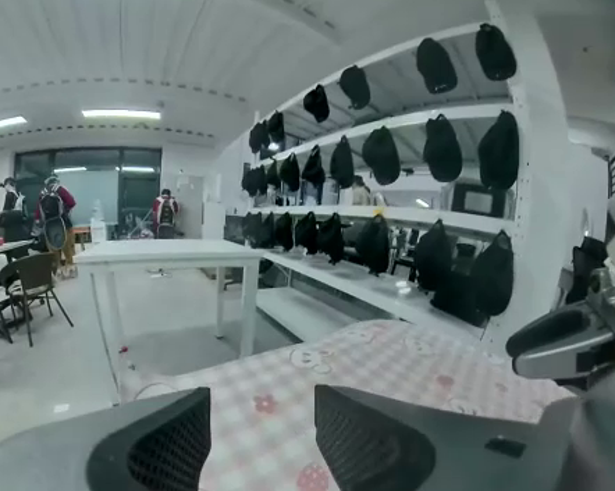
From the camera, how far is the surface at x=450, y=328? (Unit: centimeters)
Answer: 74.2
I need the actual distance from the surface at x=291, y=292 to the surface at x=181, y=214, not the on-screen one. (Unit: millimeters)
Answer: 3007
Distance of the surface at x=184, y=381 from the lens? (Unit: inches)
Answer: 9.6
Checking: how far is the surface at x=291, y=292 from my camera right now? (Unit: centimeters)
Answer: 218.5
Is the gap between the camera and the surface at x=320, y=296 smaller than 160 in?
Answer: yes
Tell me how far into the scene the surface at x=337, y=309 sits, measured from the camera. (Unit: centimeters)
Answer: 190.9
